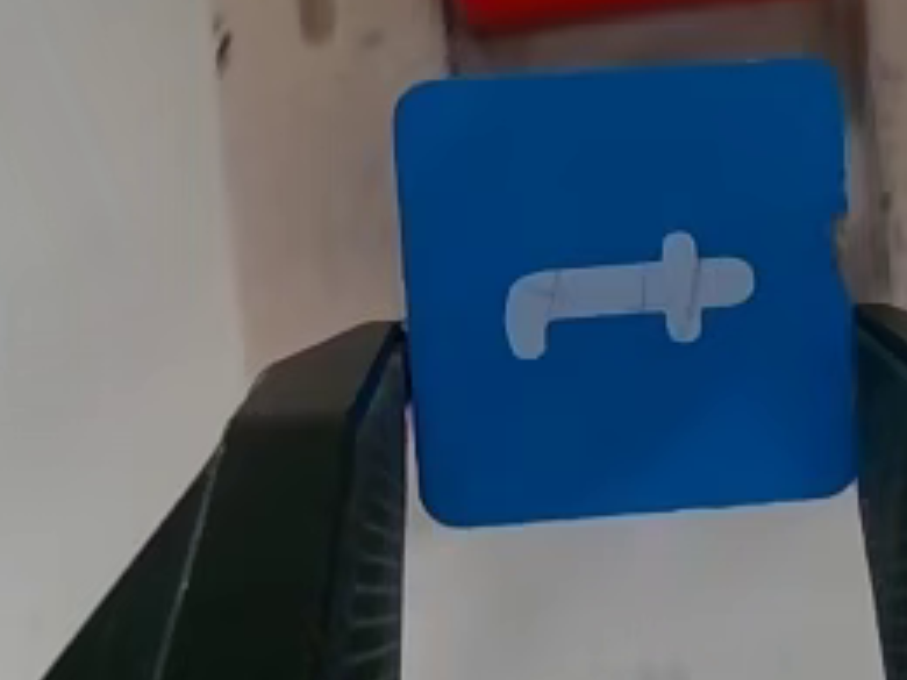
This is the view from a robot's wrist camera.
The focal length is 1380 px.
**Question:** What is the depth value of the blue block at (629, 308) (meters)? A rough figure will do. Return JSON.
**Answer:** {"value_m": 0.09}

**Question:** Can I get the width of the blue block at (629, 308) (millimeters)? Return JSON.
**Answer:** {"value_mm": 29}

